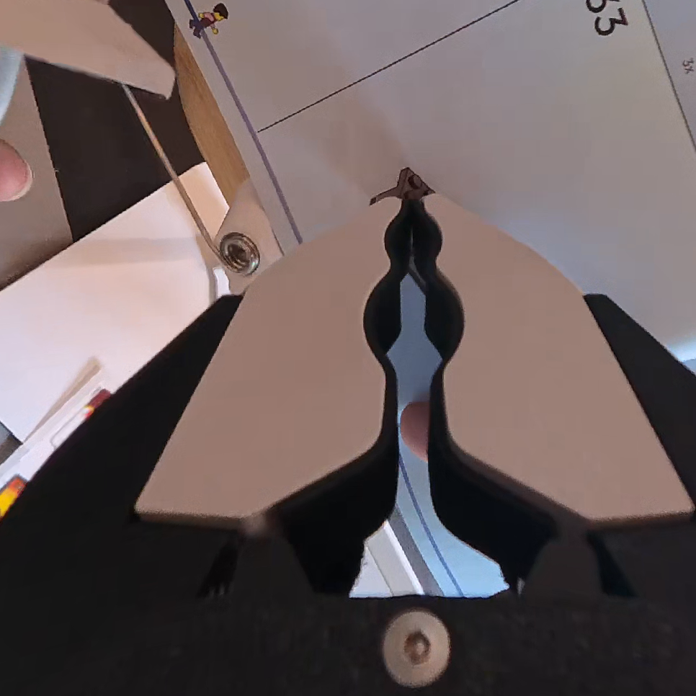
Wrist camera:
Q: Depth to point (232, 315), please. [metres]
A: Seen from the camera, point (232, 315) lies at a depth of 0.095 metres.
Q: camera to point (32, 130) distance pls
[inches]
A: The depth of point (32, 130) is 10.4 inches.
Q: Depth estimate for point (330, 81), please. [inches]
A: In this image, the depth of point (330, 81) is roughly 5.0 inches.
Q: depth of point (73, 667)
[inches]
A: The z-distance from the camera to point (73, 667) is 2.3 inches.
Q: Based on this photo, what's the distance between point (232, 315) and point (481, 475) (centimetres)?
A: The straight-line distance between point (232, 315) and point (481, 475) is 4.6 centimetres.
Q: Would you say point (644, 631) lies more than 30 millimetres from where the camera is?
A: yep
